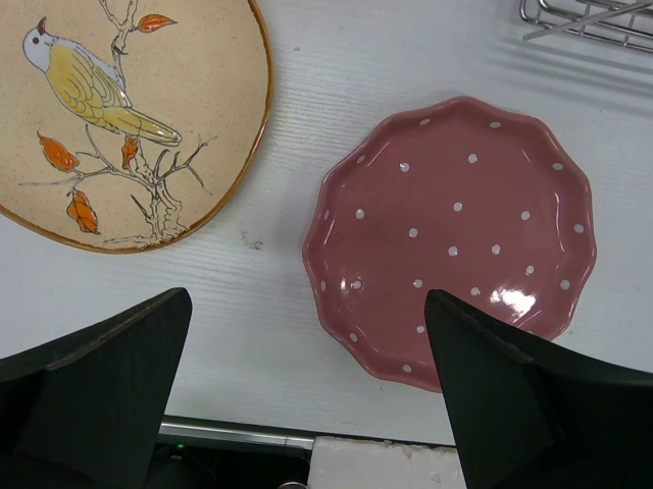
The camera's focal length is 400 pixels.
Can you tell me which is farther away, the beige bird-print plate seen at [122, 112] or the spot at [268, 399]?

the spot at [268, 399]

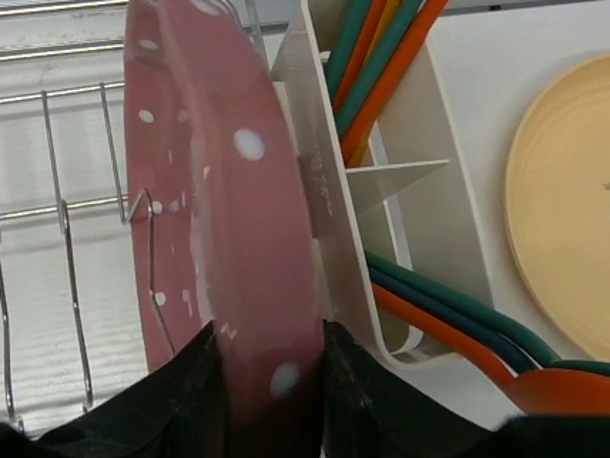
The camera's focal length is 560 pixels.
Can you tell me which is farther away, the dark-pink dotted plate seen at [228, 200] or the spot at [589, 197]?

the spot at [589, 197]

